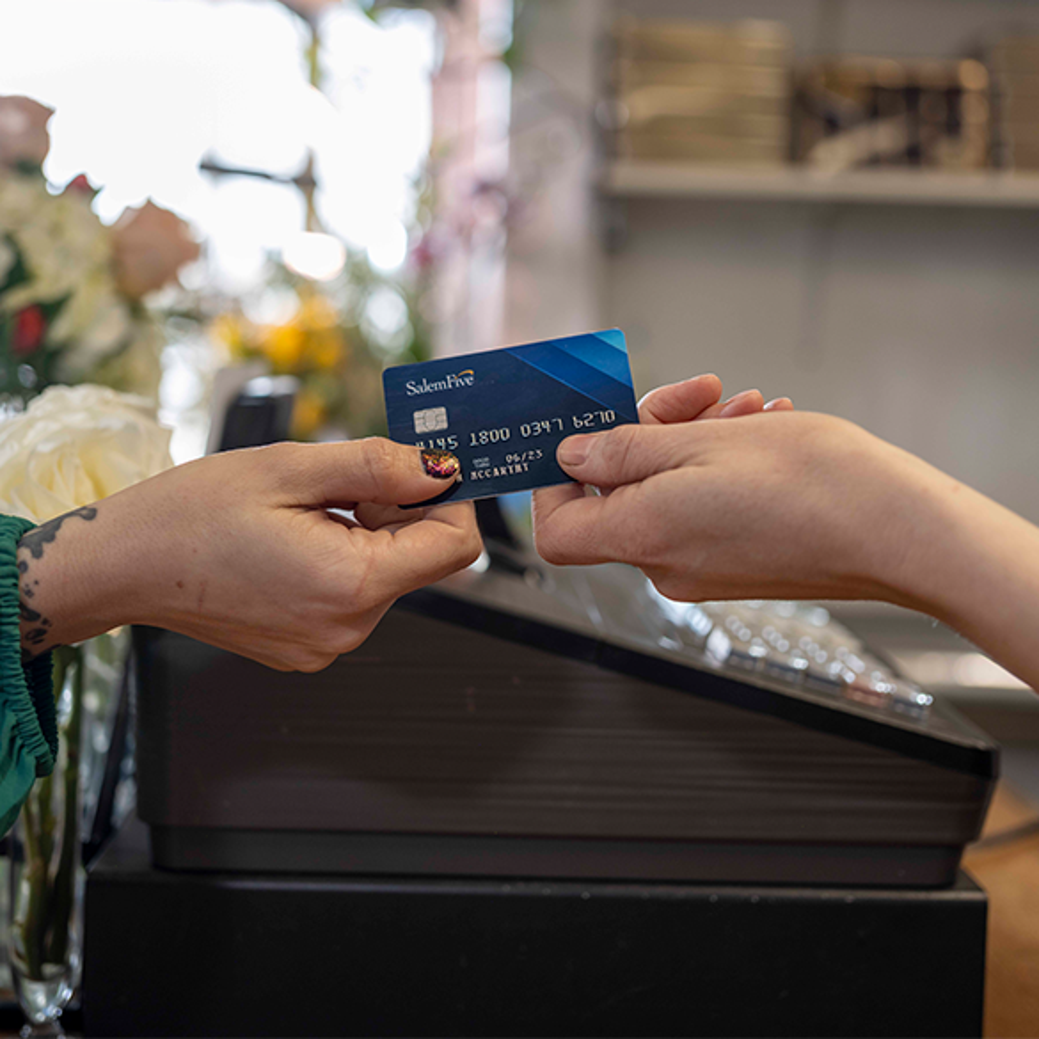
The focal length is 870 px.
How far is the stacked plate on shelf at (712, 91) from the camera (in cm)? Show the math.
Edges: (613, 91), (790, 91)
Real size ≈ 33.5 cm
Size in pixels = 790 - 613 = 177 px
Depth = focal length × real size / size in pixels = 870 × 33.5 / 177 = 164.7 cm
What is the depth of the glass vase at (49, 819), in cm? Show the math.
Edges: (54, 653), (49, 1038)
Real size ≈ 21.2 cm
Size in pixels = √((54 - 49)² + (1038 - 653)²) = 385 px
Depth = focal length × real size / size in pixels = 870 × 21.2 / 385 = 47.9 cm
